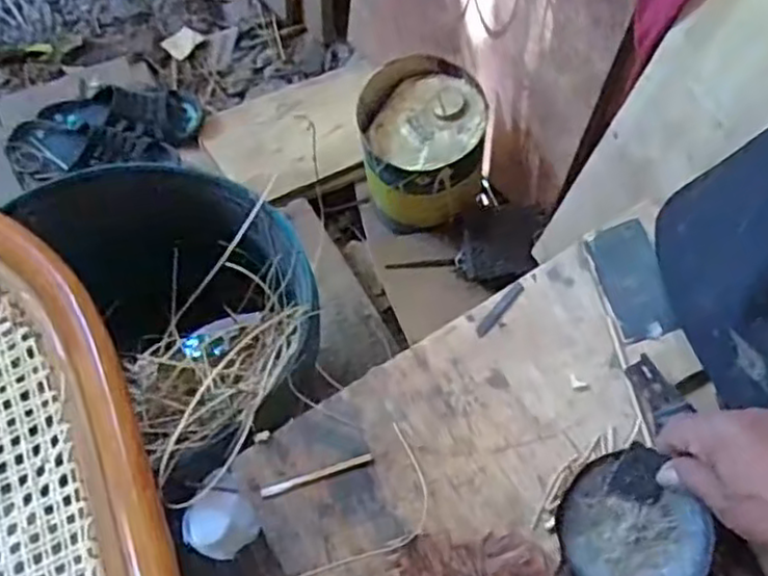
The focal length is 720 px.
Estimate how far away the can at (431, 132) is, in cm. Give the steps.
Edge pixels: (422, 54), (422, 231)
True span: about 23.4 cm
Span in pixels = 231 - 54 = 177 px
Depth = focal length * true span / span in pixels = 720 * 23.4 / 177 = 95.2 cm
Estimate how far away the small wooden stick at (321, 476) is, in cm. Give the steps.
Edge pixels: (259, 495), (372, 456)
True span: about 8.5 cm
Span in pixels = sqrt((372 - 259)^2 + (495 - 456)^2) = 120 px
Depth = focal length * true span / span in pixels = 720 * 8.5 / 120 = 51.0 cm
